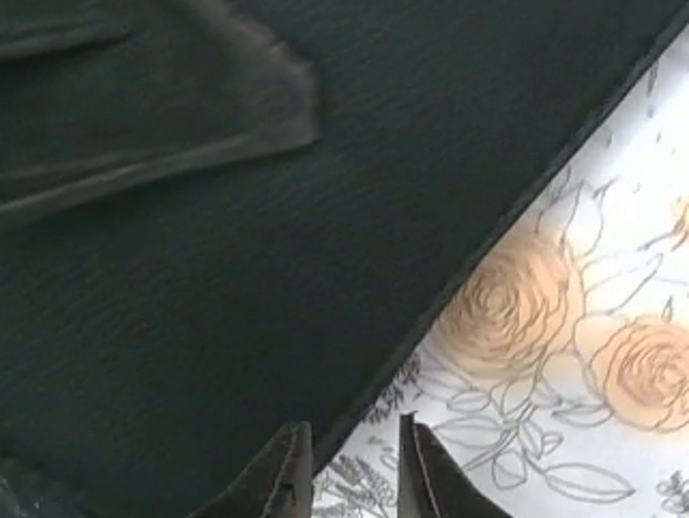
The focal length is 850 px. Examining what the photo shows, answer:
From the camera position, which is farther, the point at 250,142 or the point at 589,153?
the point at 589,153

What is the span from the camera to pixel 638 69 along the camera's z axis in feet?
0.546

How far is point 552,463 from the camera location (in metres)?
0.200

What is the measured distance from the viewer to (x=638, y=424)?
194mm

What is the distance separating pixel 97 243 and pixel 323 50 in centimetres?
5.1

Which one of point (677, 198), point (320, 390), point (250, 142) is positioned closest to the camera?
point (250, 142)

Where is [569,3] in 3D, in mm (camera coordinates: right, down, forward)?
(41, -46, 155)

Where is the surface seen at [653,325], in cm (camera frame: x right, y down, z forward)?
(7.2, 1.6, 19.5)

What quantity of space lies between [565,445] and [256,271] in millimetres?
91

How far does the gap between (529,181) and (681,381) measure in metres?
0.064

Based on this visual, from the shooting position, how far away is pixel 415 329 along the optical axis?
6.80 inches

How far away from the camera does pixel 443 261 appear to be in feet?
0.552

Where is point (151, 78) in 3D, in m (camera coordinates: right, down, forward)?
(-0.030, -0.028, 0.135)

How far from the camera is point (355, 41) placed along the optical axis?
0.148m

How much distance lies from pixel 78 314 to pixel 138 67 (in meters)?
0.047

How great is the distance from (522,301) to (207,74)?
103 millimetres

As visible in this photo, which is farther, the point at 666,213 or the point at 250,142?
the point at 666,213

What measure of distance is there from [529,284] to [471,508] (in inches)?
4.46

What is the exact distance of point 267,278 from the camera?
0.160 metres

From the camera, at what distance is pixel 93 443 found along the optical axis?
16.2 cm

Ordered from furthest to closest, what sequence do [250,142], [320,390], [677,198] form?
[677,198] > [320,390] > [250,142]

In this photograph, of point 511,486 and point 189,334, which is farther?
point 511,486

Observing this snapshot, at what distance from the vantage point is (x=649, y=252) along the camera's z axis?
197mm
